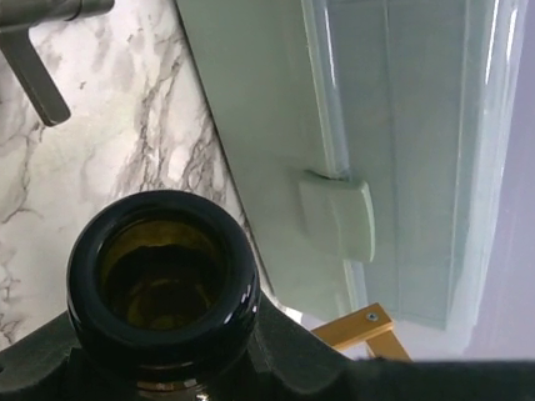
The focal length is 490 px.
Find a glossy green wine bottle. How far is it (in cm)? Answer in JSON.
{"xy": [164, 282], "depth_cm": 11.6}
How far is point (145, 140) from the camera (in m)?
0.36
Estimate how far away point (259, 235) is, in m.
0.51
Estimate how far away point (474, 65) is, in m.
0.28
